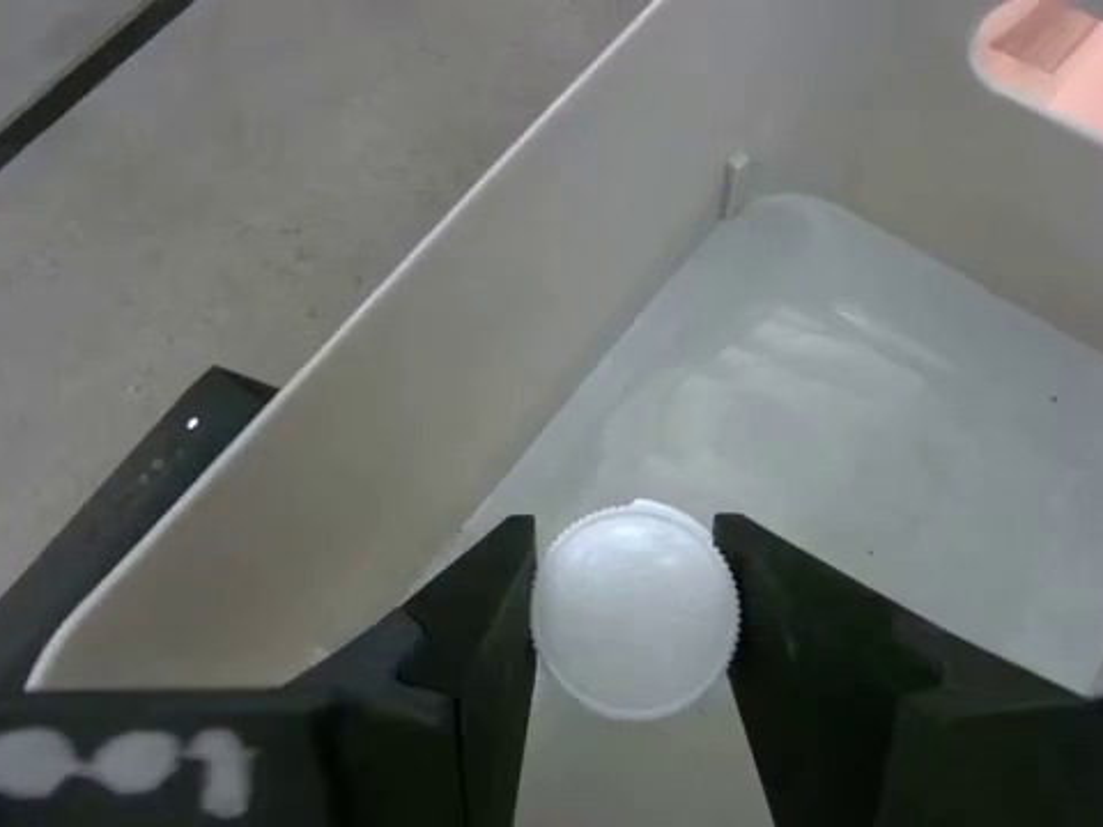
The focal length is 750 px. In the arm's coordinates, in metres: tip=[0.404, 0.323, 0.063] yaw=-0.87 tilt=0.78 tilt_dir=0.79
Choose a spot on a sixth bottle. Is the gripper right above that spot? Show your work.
Sixth bottle: pixel (637, 609)
Spot straight below the gripper: (635, 550)
Gap right in the image ~ 0.000 m
Gap up in the image ~ -0.012 m
Image right, in the arm's axes = (cos(yaw), sin(yaw)) = (cos(-0.87), sin(-0.87)) = (0.645, -0.764)
Image up, in the arm's axes = (-sin(yaw), cos(yaw)) = (0.764, 0.645)
Move = gap right * image right + gap up * image up = 0.000 * (0.645, -0.764) + (-0.012) * (0.764, 0.645) = (-0.009, -0.008) m
Target = tip + move = (0.404, 0.323) + (-0.009, -0.008) = (0.395, 0.315) m
Distance to move = sqrt((-0.009)**2 + (-0.008)**2) = 0.012 m
Lined up (within 0.02 m)? 0.012 < 0.02, so yes
